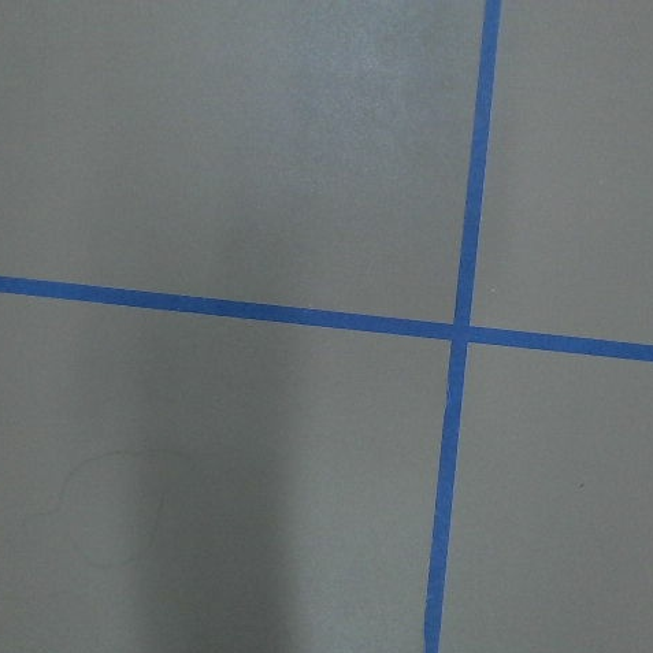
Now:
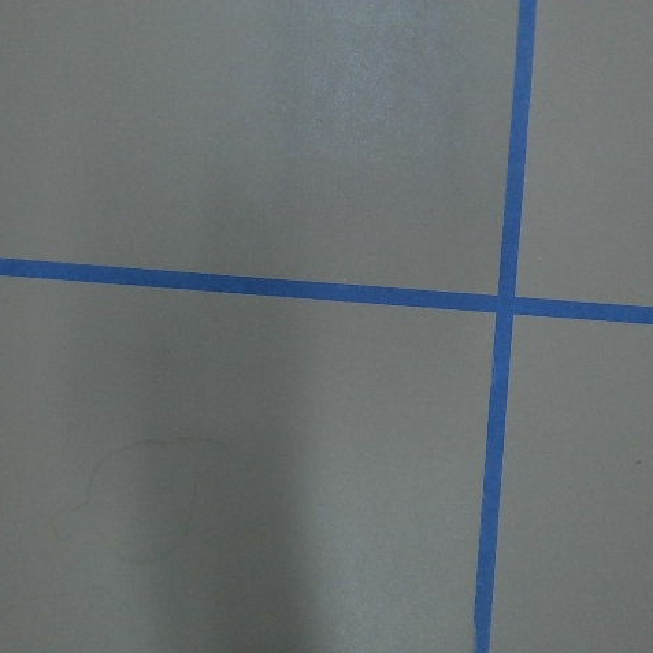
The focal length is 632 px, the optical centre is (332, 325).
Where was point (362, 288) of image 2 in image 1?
[327, 313]
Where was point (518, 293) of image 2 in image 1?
[472, 323]
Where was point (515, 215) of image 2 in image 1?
[471, 250]
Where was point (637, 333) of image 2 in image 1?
[581, 363]
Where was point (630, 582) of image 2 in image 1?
[571, 598]
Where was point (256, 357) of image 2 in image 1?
[226, 375]
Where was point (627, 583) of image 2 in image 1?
[569, 599]
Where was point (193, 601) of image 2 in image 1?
[157, 606]
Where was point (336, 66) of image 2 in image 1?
[309, 108]
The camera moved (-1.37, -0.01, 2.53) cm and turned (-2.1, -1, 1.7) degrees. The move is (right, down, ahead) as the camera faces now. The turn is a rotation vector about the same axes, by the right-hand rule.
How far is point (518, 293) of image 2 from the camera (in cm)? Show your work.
Same point in image 1: (472, 323)
Lens distortion: small
With the camera's turn undone = (472, 323) rotated by (2.1, 1, -1.7) degrees = (483, 295)
Shift in x = 483 - 518 = -35 px
Pixels from centre = 483 - 332 = 151 px
Depth = (focal length * move right - pixels from centre * move ahead) / shift = (632 * (-1.37) - 151 * 2.53) / (-35) = (-865.84 - 382.03) / (-35) = -1247.87 / (-35) = 35.7 cm
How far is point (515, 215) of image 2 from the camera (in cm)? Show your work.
Same point in image 1: (471, 250)
Lens distortion: small
With the camera's turn undone = (471, 250) rotated by (2.1, 1, -1.7) degrees = (481, 222)
Shift in x = 481 - 515 = -34 px
Pixels from centre = 481 - 332 = 149 px
Depth = (focal length * move right - pixels from centre * move ahead) / shift = (632 * (-1.37) - 149 * 2.53) / (-34) = (-865.84 - 376.97) / (-34) = -1242.81 / (-34) = 36.6 cm
